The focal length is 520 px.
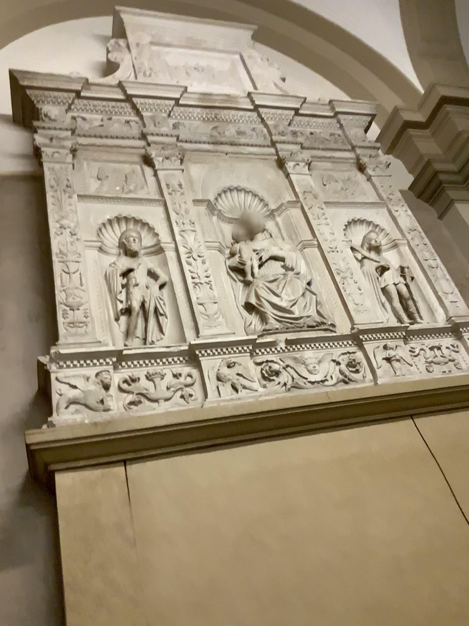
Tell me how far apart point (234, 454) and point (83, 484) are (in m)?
0.53

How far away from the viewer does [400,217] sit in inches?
123

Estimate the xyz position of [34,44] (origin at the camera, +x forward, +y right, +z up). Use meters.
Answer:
(3.53, -1.36, 1.81)

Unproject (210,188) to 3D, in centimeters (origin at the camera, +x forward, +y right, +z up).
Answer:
(288, -14, 68)

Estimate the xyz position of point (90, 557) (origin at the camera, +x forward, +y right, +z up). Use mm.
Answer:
(1573, -438, -742)

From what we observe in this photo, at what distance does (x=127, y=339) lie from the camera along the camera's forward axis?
2164 mm

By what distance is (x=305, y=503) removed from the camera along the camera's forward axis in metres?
1.86

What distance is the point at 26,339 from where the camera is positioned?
2.22 metres

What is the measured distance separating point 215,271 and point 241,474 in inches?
39.4

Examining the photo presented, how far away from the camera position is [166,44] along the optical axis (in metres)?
3.61

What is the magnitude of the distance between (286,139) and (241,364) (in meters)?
1.72

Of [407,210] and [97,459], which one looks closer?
[97,459]

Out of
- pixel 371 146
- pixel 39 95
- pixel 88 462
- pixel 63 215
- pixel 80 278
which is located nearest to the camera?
pixel 88 462

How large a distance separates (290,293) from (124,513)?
4.20 ft

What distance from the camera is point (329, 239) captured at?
111 inches

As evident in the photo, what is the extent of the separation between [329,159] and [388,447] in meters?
1.95

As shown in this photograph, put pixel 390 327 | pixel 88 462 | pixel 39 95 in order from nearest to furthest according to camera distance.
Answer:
pixel 88 462 < pixel 390 327 < pixel 39 95

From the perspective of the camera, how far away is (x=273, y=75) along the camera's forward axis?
11.8ft

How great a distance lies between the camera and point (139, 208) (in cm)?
263

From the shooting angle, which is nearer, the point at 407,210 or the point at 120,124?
the point at 120,124

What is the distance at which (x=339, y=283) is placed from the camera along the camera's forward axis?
2.64 m

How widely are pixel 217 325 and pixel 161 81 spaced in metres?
1.81

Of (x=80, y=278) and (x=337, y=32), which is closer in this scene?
(x=80, y=278)
